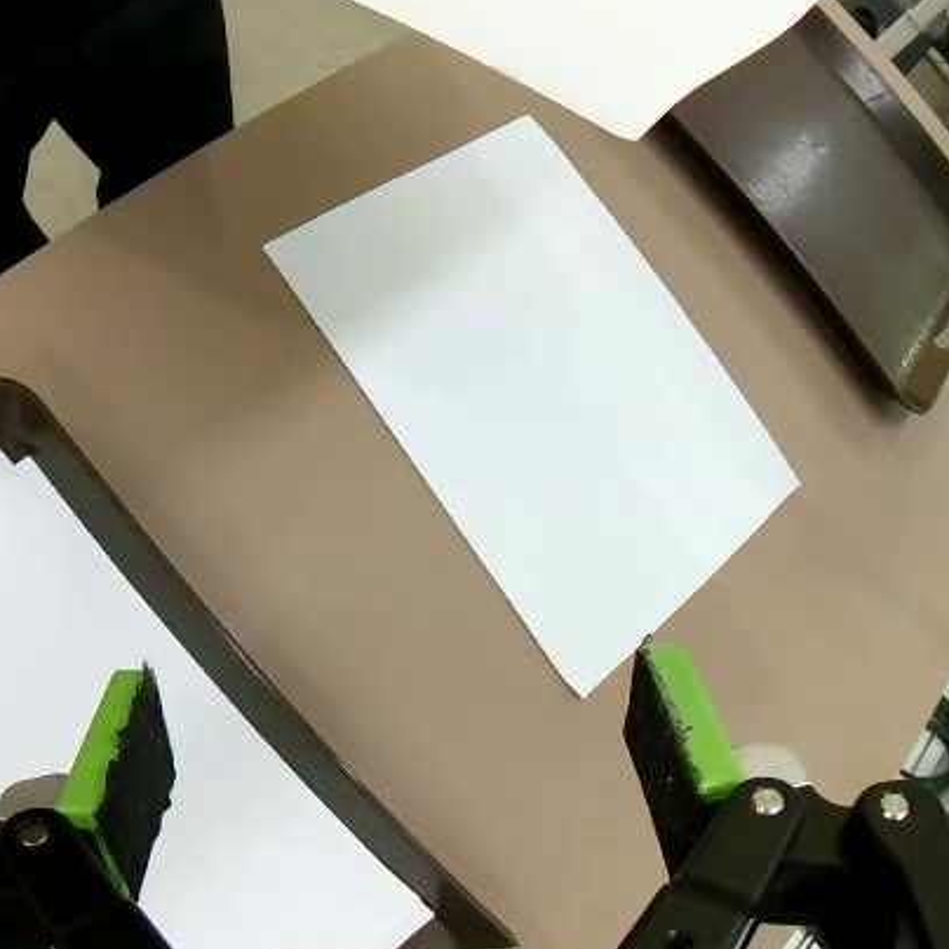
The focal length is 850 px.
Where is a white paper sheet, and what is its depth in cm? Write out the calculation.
Pixel: (520, 346)
Endpoints: (404, 179), (692, 594)
Size in pixels = sqrt((692 - 404)**2 + (594 - 179)**2) = 505 px
Physical size ~ 29.4 cm
Depth = focal length * physical size / size in pixels = 850 * 29.4 / 505 = 49.5 cm
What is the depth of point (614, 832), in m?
0.403
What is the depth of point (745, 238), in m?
0.544
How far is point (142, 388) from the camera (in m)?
0.412
